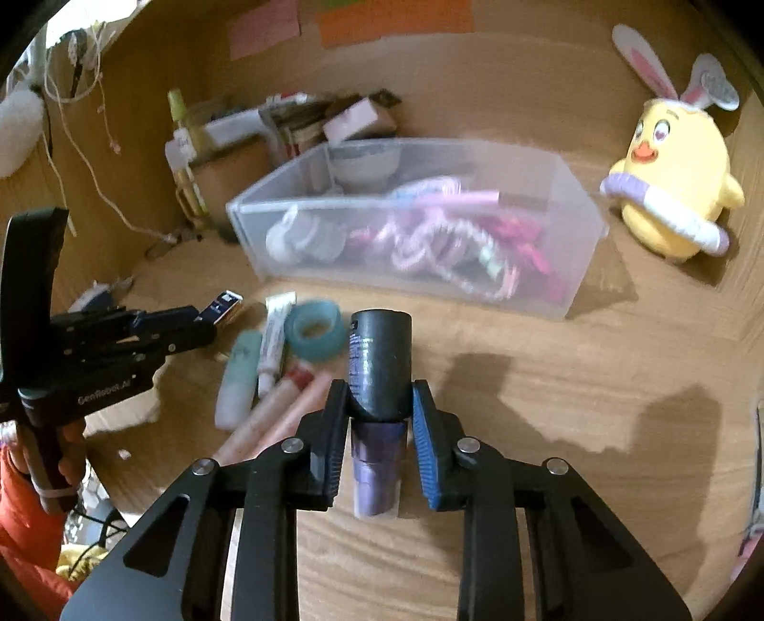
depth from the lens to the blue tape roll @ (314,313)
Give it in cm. 19.4 centimeters
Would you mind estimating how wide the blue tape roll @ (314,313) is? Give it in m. 0.038 meters
